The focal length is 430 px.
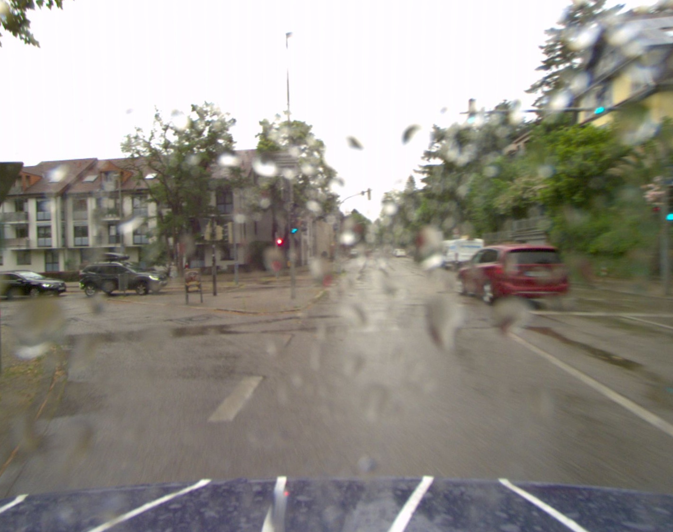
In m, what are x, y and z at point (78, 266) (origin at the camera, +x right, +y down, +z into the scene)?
(-26.73, 0.01, 41.42)

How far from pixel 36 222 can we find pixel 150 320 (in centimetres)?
3836

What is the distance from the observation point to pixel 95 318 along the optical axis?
43.7 feet

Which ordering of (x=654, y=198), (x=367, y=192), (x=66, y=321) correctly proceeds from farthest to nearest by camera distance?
1. (x=367, y=192)
2. (x=654, y=198)
3. (x=66, y=321)

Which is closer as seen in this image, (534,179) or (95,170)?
(534,179)

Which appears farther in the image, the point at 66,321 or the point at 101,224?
the point at 101,224

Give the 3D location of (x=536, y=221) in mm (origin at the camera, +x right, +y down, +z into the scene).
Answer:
(14305, -3292, 33956)

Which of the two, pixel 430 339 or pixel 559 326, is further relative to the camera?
pixel 559 326

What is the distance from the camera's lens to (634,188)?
24.0 metres

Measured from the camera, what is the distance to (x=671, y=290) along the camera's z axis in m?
16.8

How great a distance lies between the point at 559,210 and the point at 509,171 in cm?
1365

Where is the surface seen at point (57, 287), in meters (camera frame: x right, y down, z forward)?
(-14.46, 1.14, 20.64)

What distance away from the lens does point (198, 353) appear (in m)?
7.73

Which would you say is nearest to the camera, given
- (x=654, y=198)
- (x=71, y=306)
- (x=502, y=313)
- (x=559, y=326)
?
(x=559, y=326)

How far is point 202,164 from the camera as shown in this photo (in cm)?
3801

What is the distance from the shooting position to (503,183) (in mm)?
36528

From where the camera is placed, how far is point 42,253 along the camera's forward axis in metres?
41.8

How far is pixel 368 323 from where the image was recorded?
10.4 meters

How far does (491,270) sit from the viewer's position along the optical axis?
11761 millimetres

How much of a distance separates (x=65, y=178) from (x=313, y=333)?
146 feet

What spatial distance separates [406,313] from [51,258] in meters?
44.2

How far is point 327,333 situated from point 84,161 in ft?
159

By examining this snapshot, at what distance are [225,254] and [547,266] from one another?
1397 inches
